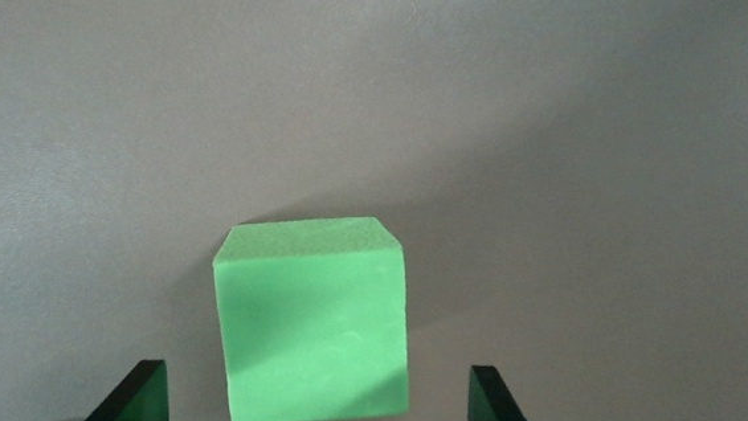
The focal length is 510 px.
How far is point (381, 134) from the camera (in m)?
0.216
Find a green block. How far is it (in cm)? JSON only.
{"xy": [310, 290], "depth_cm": 16.0}
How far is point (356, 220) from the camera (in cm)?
21.4
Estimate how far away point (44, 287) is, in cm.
21.3
